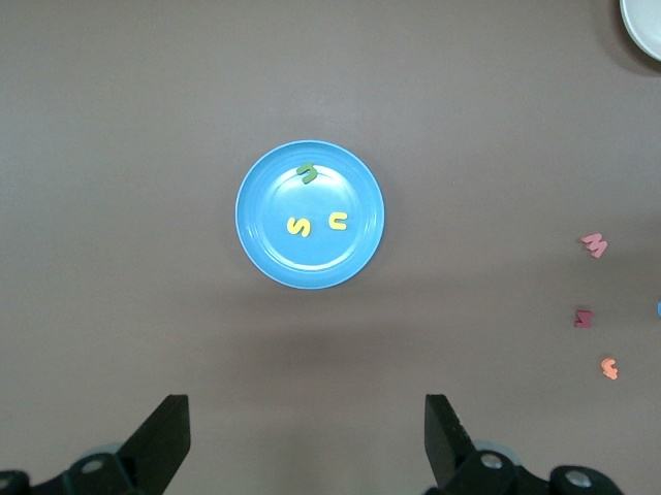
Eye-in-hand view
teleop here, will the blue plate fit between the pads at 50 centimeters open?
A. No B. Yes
B.
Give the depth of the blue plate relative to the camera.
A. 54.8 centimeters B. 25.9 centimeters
A.
